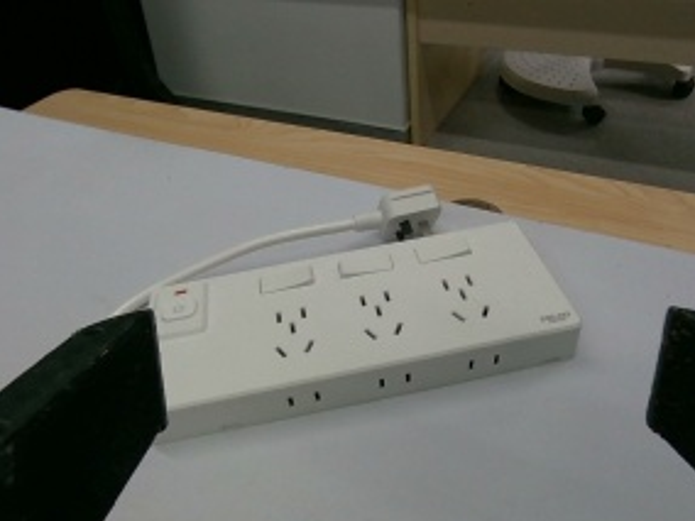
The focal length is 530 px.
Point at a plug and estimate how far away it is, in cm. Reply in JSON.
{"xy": [407, 206], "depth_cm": 31.8}
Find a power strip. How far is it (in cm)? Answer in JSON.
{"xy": [326, 333], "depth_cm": 26.1}
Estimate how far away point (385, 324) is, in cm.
26.2
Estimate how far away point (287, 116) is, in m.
1.72
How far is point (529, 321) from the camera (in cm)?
25.5
